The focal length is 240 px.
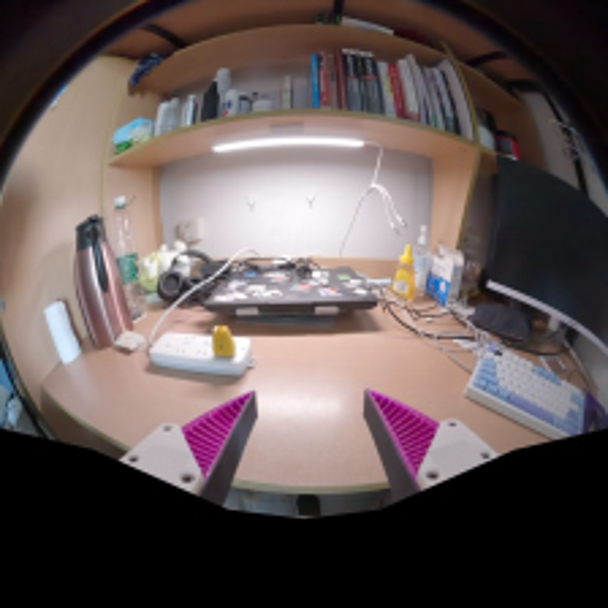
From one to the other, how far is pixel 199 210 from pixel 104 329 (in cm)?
61.7

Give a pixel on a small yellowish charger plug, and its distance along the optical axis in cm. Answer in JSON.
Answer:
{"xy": [221, 337], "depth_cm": 32.4}

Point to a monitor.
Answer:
[538, 251]

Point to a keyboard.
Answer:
[527,386]

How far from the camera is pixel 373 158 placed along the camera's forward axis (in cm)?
74.2

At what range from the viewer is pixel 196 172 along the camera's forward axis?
75.2cm

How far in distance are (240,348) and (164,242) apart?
0.77 meters

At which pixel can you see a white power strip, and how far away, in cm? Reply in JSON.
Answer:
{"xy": [199, 351], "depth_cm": 35.0}

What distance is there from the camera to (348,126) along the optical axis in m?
0.44

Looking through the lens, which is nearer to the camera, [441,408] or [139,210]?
[441,408]

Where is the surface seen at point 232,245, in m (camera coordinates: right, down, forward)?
(-0.282, -0.225, 0.879)

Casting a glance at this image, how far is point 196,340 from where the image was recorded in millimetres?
381

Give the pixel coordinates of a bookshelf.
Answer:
(299,96)

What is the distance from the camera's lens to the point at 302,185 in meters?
0.79

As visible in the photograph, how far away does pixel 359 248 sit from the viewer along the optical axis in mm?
886

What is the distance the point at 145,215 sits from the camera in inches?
24.99

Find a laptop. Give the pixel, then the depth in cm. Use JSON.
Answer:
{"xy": [291, 291], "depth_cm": 50.3}

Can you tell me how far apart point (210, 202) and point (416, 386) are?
88.9 cm

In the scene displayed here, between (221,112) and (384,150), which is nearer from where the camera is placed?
(221,112)

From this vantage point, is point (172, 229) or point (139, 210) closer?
point (139, 210)

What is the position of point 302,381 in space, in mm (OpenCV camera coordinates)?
(-3, 116, 340)

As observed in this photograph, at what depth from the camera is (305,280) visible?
1.871 feet

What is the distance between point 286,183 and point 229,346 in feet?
2.23
